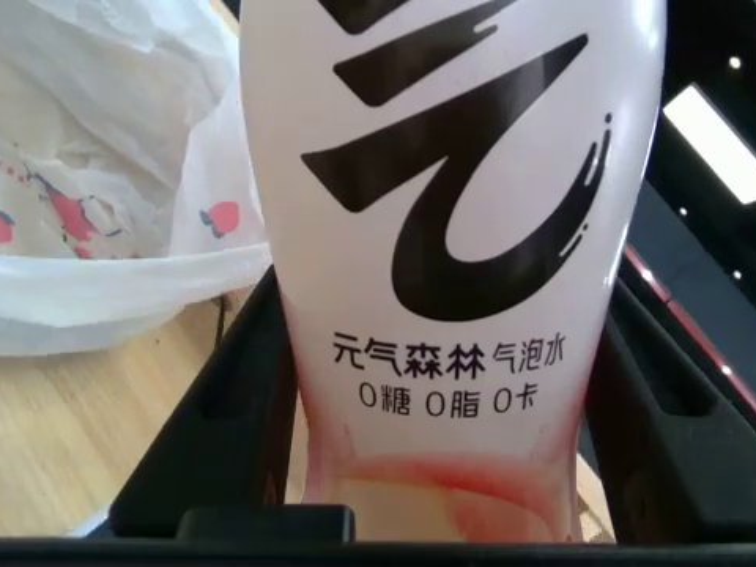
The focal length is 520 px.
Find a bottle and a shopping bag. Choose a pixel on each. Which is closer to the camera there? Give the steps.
Bottle: at (457, 237), depth ≈ 6.9 cm
Shopping bag: at (38, 174), depth ≈ 36.6 cm
Compare the depths: 6.9 < 36.6
Answer: bottle
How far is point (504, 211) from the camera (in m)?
0.068
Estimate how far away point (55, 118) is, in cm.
41.5
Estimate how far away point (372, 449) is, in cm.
8.8
